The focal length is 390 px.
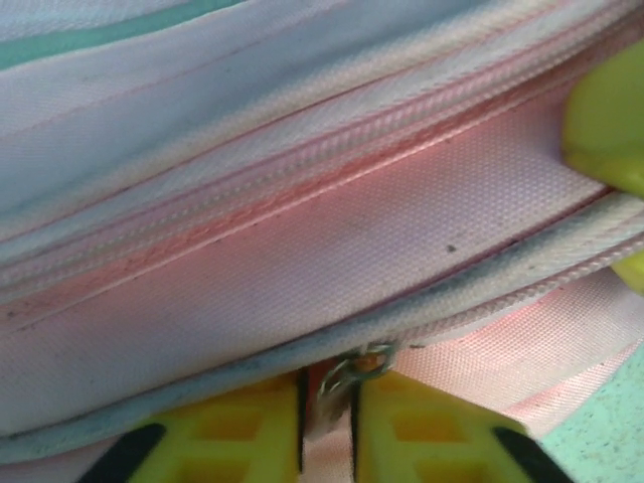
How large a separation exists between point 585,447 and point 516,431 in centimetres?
26.4

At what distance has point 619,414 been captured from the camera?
27.0 cm

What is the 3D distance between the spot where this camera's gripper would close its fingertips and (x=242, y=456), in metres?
0.04

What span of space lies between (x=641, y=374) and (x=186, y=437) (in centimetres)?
34.6

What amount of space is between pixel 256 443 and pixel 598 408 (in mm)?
300

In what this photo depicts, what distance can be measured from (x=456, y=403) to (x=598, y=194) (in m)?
0.04

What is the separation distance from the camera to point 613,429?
0.872 feet

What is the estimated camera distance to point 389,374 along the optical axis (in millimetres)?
83

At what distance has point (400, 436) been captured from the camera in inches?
2.38

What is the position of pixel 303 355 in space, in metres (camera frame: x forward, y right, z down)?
(0.080, -0.004, 0.024)

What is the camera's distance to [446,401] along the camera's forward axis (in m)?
0.07

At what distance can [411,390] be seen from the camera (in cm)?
7.4

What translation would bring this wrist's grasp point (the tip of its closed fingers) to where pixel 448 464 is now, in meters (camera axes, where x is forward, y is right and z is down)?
(-0.037, 0.017, -0.002)

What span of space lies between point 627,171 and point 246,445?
0.07 meters

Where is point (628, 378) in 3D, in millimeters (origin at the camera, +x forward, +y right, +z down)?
(280, 221, 100)

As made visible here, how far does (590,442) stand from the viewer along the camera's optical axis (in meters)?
0.26

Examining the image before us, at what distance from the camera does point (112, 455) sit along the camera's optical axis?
0.06 meters

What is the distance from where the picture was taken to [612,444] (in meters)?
0.26

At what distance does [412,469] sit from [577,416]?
27.3 cm

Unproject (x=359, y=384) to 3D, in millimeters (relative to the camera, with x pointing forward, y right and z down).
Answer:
(77, 7, 28)
